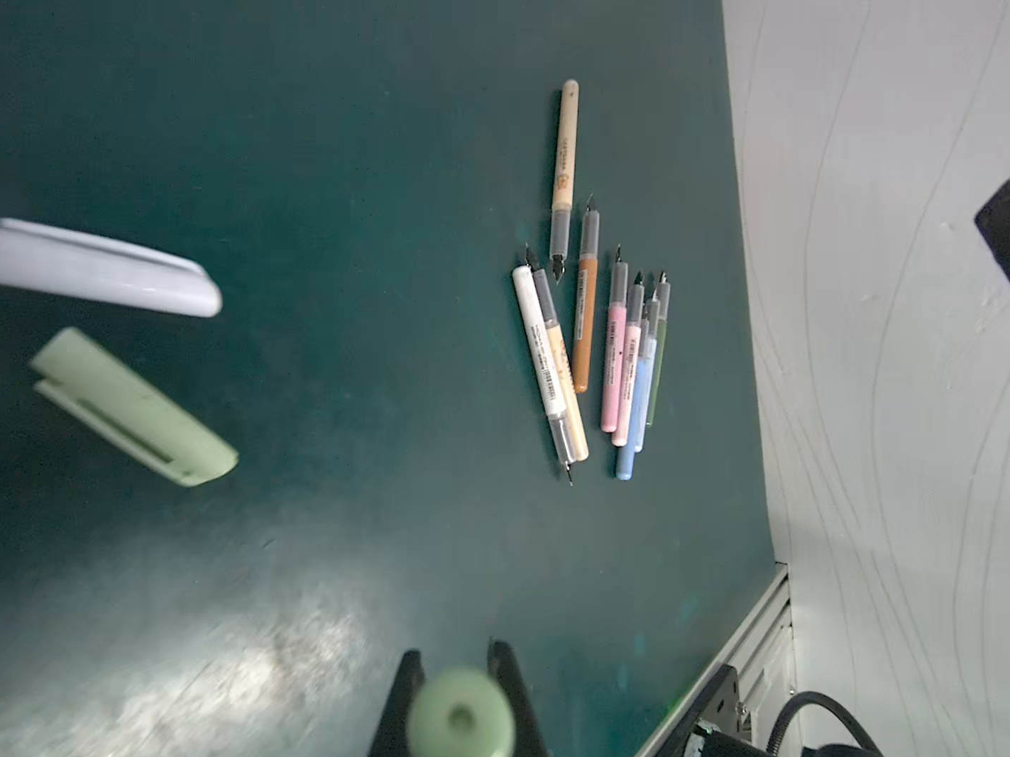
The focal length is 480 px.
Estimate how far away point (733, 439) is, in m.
0.478
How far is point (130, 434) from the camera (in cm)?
14.6
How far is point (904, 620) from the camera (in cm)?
50.9
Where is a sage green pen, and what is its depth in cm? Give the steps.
Pixel: (662, 285)
Opposite edges: (649, 425), (663, 270)
Span in pixels = √((663 - 649)² + (425 - 270)²) = 156 px
Real span ≈ 11.6 cm
Depth = focal length × real span / span in pixels = 480 × 11.6 / 156 = 35.7 cm
